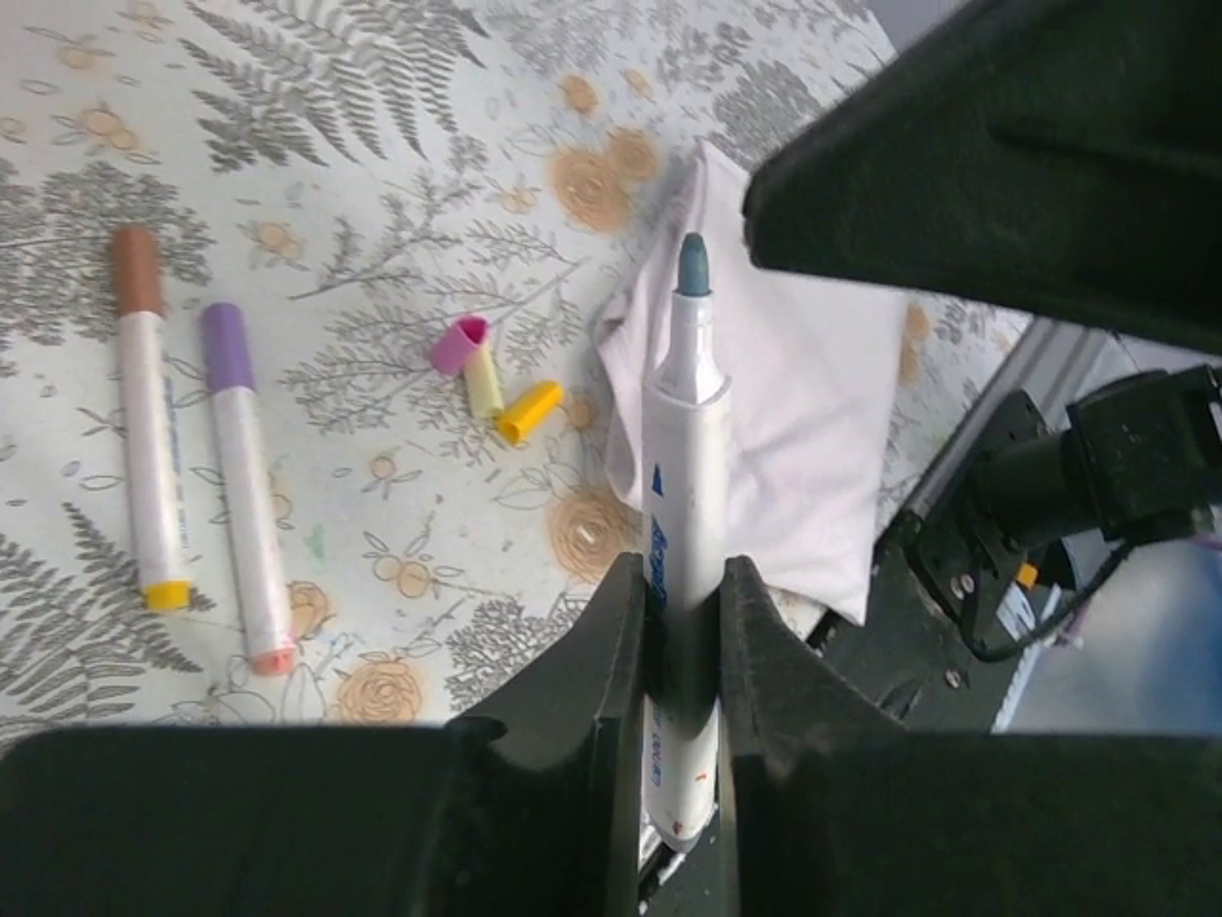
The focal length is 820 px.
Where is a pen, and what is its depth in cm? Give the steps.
Pixel: (252, 526)
Edge pixels: (219, 303), (275, 674)
Size in pixels = √((275 − 219)² + (674 − 303)²) = 375 px
True size ≈ 12.2 cm
Distance = focal length × true size ÷ size in pixels = 820 × 12.2 ÷ 375 = 26.7 cm
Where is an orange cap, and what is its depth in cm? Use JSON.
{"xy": [136, 256], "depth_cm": 25.8}
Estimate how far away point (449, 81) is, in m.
0.37
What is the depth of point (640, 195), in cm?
41.9
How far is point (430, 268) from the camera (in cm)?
33.3
